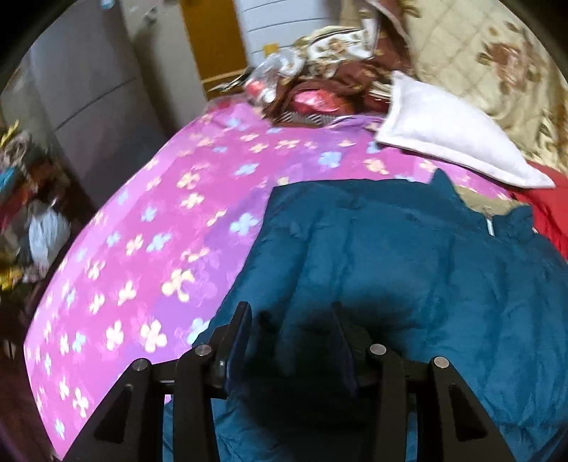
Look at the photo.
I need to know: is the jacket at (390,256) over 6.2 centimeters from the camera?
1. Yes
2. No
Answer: 1
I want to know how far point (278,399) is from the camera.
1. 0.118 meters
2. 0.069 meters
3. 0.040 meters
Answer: 1
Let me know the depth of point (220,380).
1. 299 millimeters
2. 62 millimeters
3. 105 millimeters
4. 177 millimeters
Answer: 2
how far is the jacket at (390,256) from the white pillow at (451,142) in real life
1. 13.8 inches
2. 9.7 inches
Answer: 1
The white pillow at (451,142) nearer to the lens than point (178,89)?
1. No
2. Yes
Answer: 2
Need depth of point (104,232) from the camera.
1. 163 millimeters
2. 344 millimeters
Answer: 2
